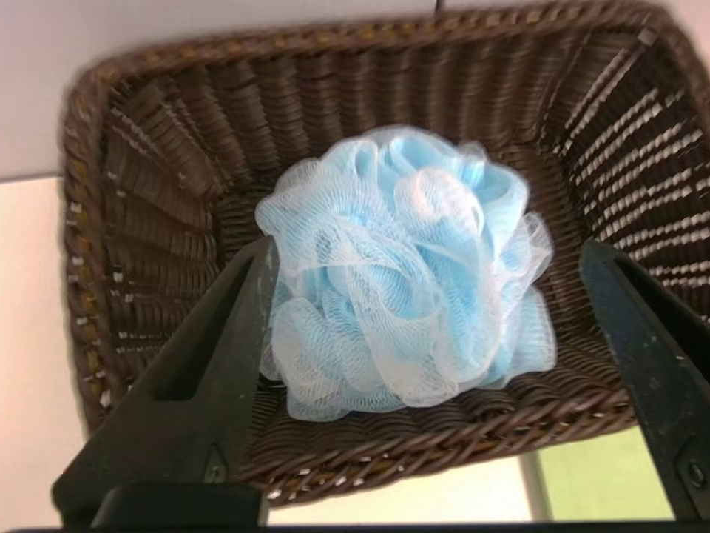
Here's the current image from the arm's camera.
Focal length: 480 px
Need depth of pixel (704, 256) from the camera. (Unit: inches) 8.8 inches
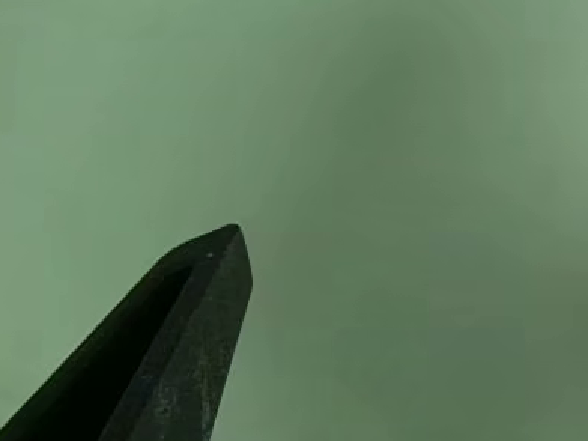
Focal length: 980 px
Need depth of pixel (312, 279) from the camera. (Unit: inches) 10.3 inches
